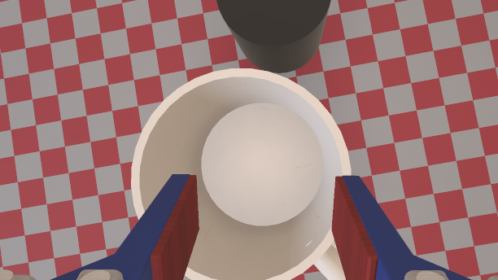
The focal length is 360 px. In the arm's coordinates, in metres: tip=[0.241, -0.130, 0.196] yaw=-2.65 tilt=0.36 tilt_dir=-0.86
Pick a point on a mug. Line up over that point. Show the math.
Mug: at (248, 177)
Going straight down, the gripper lands at: (280, 173)
Gap right in the picture ≈ -0.018 m
Gap up in the picture ≈ -0.003 m
Picture right, in the arm's axes = (cos(yaw), sin(yaw)) = (cos(-2.65), sin(-2.65)) = (-0.882, -0.472)
Picture up, in the arm's axes = (-sin(yaw), cos(yaw)) = (0.472, -0.882)
Move = gap right × picture right + gap up × picture up = -0.018 × (-0.882, -0.472) + (-0.003) × (0.472, -0.882) = (0.014, 0.011) m
New position = tip + move = (0.241, -0.130) + (0.014, 0.011) = (0.255, -0.119) m
Length of the move = √(0.014² + 0.011²) = 0.018 m
Lined up before the move (within 0.02 m)? 0.018 < 0.02, so yes
